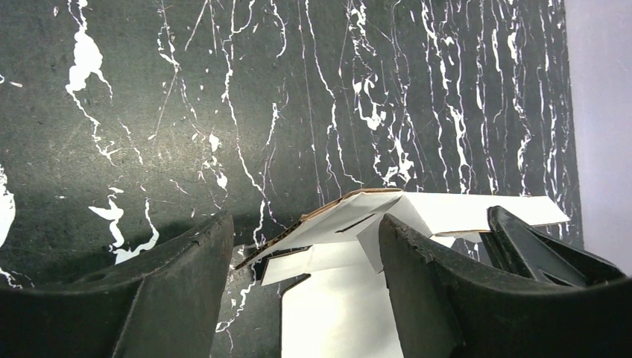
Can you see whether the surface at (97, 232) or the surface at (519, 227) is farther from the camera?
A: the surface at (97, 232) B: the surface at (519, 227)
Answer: B
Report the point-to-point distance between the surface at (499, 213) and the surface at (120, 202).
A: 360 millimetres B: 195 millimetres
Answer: B
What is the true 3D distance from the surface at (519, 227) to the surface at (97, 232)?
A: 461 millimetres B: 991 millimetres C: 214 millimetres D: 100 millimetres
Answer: C
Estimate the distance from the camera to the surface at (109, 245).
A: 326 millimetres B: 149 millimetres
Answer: B
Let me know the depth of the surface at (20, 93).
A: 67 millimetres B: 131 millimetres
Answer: B
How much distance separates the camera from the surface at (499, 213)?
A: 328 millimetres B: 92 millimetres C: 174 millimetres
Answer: C
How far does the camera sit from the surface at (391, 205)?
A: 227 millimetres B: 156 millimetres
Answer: B
